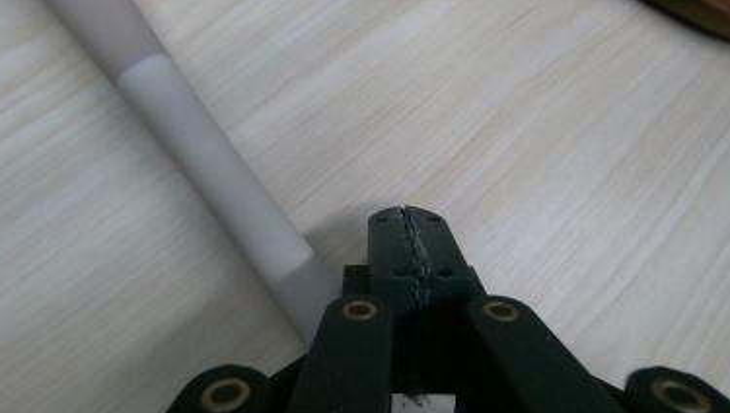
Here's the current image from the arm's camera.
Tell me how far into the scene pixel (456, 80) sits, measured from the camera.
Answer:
13.3 cm or so.
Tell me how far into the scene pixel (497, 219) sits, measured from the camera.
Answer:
12.5 cm or so.
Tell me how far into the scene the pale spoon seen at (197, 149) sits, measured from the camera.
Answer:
10.2 cm or so.
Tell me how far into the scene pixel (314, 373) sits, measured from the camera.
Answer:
5.7 cm or so.
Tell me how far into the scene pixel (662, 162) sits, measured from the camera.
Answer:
14.3 cm or so.
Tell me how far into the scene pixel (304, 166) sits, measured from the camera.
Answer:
11.7 cm or so.
